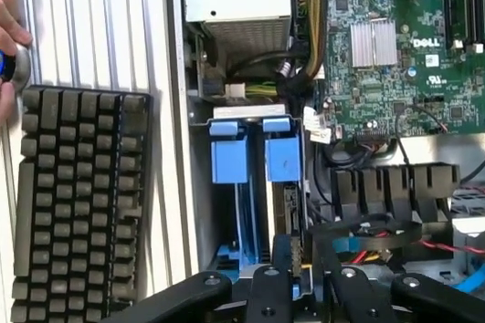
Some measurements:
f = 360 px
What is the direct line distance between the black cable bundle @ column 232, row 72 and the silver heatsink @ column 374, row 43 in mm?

Approx. 148 mm.

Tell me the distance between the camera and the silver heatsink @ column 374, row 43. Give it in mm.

Approx. 349 mm.

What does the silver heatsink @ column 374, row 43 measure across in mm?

Approx. 43 mm.

